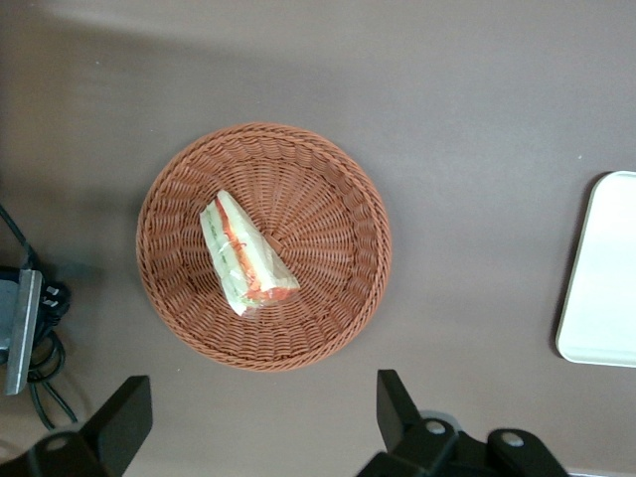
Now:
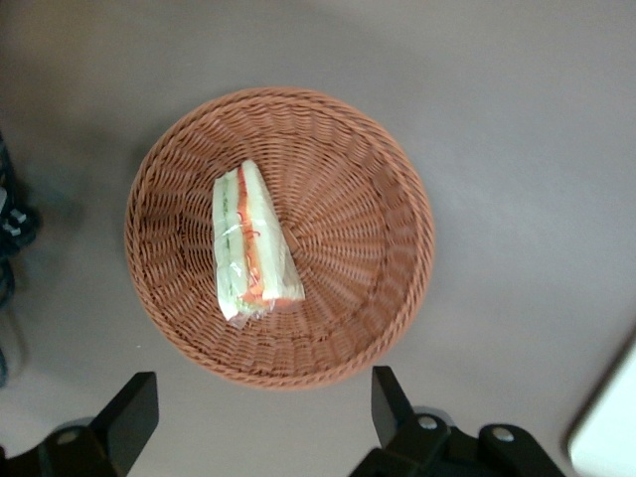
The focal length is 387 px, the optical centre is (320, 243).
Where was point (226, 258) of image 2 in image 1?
[225, 270]
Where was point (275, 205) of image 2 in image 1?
[253, 219]
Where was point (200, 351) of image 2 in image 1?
[229, 354]
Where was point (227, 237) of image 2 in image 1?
[221, 254]
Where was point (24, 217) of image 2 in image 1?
[57, 291]
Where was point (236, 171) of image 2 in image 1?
[214, 202]
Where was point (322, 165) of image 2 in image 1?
[280, 176]
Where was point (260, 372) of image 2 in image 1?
[282, 357]
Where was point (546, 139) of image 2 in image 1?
[451, 102]
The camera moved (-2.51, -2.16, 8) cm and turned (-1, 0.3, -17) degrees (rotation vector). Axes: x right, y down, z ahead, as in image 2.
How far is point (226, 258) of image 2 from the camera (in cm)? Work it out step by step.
Same point in image 1: (225, 270)
Lens distortion: small
With the camera's turn undone = (225, 270) rotated by (1, -0.3, 17) degrees = (220, 234)
Parallax in y = 234 − 258 = -24 px
Pixels from centre = 234 − 243 = -9 px
Depth = (focal length × move down − pixels from centre × move ahead) ÷ parallax = (387 × (-2.16) − (-9) × 8) ÷ (-24) = (-835.92 − (-72)) ÷ (-24) = -763.92 ÷ (-24) = 31.8 cm
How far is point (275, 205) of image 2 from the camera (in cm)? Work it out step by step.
Same point in image 1: (253, 219)
Lens distortion: small
With the camera's turn undone = (253, 219) rotated by (1, -0.3, 17) degrees = (262, 193)
Parallax in x = 262 − 275 = -13 px
Pixels from centre = 262 − 320 = -58 px
Depth = (focal length × move right − pixels from centre × move ahead) ÷ parallax = (387 × (-2.51) − (-58) × 8) ÷ (-13) = (-971.37 − (-464)) ÷ (-13) = -507.37 ÷ (-13) = 39.0 cm
